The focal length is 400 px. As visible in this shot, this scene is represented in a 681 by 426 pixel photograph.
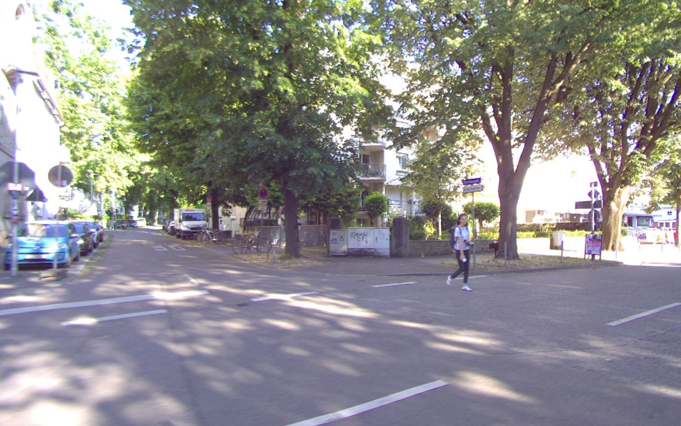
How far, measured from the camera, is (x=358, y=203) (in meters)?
28.2

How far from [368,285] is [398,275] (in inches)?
70.4

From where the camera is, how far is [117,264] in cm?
1402

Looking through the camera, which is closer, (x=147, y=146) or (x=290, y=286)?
(x=290, y=286)

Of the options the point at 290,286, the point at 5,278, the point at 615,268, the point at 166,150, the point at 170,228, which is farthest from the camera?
the point at 170,228

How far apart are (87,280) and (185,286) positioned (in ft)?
11.5

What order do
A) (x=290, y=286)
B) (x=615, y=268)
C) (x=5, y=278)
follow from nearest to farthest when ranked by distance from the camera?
(x=290, y=286) < (x=5, y=278) < (x=615, y=268)

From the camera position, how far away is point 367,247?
16.3m

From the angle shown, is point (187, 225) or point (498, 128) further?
point (187, 225)

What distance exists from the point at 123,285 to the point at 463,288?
7830mm

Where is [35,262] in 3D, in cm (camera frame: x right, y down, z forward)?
(-932, 147, 1263)

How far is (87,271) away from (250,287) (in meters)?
6.83

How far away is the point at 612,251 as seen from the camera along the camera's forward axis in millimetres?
18443

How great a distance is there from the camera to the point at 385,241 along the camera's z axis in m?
16.2

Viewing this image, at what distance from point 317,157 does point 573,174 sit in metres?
49.1

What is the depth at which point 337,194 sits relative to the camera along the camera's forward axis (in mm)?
26077

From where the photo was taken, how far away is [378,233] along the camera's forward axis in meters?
16.3

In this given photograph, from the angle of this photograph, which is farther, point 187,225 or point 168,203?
point 168,203

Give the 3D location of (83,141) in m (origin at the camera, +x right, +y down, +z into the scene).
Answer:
(-26.86, -7.11, 43.28)

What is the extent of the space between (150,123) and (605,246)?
26.6m

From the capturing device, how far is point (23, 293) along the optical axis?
9.10 m

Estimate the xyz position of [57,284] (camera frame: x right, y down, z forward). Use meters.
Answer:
(-7.00, 1.70, 10.21)

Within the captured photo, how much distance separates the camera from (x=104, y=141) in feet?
143
